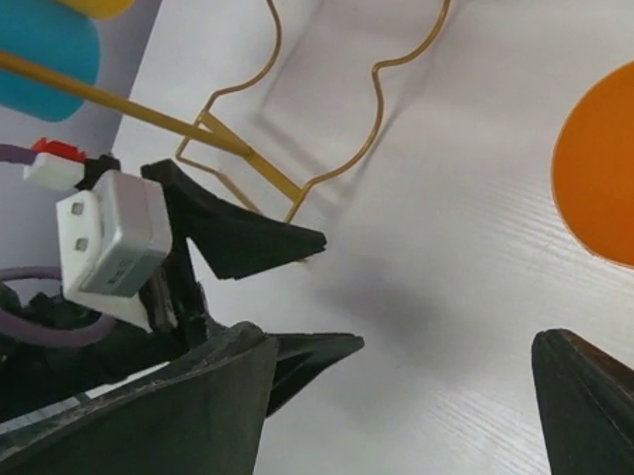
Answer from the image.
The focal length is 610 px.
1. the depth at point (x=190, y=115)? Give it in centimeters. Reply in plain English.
The camera sees point (x=190, y=115) at a depth of 66.0 centimeters.
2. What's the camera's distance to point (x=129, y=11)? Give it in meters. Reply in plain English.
The camera is separated from point (x=129, y=11) by 0.757 meters.
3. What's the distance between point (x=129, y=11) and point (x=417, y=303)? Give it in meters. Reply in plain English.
The segment joining point (x=129, y=11) and point (x=417, y=303) has a length of 0.525 meters.
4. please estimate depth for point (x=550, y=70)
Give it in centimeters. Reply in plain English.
Looking through the camera, point (x=550, y=70) is about 41.0 centimeters away.
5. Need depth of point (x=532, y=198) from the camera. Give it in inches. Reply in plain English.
In camera coordinates, point (x=532, y=198) has a depth of 15.9 inches.
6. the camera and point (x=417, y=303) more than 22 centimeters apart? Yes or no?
yes
